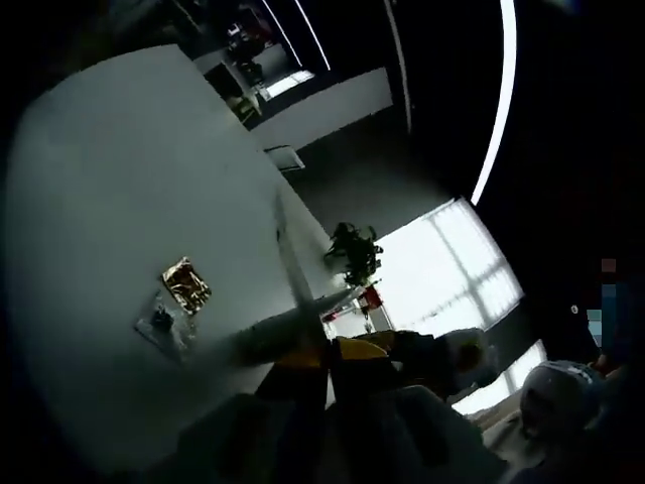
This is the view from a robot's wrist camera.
1. Hey, which is nearer the camera, the potted plant at (353, 252) or pixel (256, 179)? Answer in a sentence.
Weighing the potted plant at (353, 252) against pixel (256, 179) for camera distance, the nearer is pixel (256, 179).
2. distance from camera to the small gold packet at (184, 285)? [centimetres] Answer in a sentence.
The scene depth at the small gold packet at (184, 285) is 21.4 cm.
3. Is pixel (382, 226) less than 110 cm away from where the picture was taken?
No.
